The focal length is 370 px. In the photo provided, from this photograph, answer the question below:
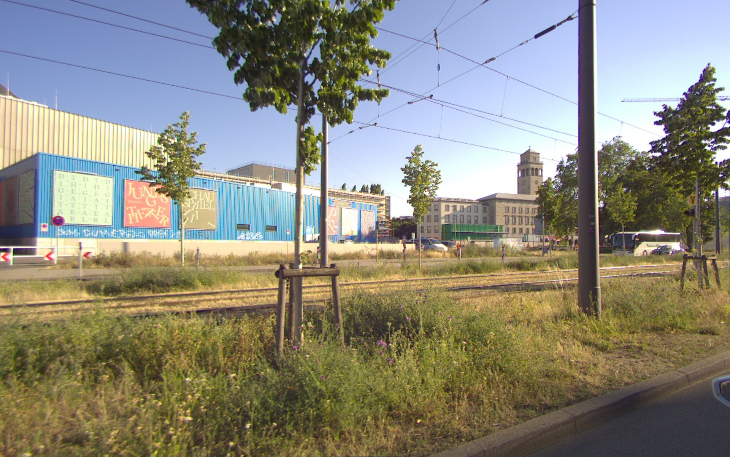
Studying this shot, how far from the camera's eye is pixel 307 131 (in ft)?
13.3

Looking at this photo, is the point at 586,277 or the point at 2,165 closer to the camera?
the point at 586,277

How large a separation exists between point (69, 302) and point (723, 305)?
14382 millimetres

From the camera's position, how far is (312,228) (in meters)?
56.5

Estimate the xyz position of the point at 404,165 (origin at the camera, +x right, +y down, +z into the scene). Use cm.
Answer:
(197, -339, 2015)

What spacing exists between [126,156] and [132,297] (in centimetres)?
5338

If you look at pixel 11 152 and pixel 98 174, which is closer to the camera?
pixel 98 174

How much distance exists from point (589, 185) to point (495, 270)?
11920 millimetres

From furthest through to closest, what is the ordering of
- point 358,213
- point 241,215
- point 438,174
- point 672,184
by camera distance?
1. point 358,213
2. point 241,215
3. point 438,174
4. point 672,184

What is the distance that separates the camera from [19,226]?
1288 inches

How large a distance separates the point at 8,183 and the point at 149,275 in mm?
36090

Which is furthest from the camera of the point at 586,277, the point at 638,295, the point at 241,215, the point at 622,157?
the point at 622,157

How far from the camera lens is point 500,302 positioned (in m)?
8.18

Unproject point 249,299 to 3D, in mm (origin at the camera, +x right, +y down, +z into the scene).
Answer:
(-3022, 1672, 9552)

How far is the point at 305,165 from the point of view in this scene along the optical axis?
423cm

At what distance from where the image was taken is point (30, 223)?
30.9m

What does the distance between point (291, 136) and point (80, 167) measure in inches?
1487

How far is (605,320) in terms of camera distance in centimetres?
600

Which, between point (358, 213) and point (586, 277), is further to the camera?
point (358, 213)

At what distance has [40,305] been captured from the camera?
870 cm

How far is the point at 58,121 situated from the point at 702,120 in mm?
61548

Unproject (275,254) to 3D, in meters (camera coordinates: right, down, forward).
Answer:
(-7.00, 1.67, 28.27)

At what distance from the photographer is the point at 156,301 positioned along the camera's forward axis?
953 cm
